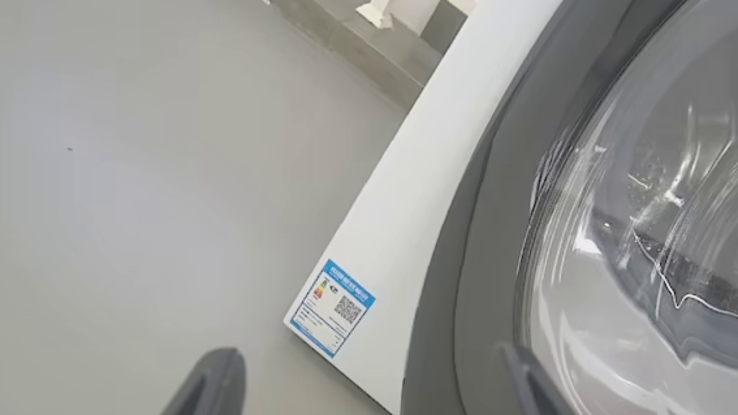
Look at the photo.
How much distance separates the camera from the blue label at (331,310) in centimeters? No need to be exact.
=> Depth: 71 cm.
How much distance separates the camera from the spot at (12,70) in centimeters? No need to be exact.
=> Depth: 92 cm.
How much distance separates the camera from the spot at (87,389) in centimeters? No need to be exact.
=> Depth: 61 cm.
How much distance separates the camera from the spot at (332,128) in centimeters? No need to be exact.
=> Depth: 121 cm.
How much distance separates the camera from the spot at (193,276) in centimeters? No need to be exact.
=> Depth: 78 cm.
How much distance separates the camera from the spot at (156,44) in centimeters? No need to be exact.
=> Depth: 115 cm.
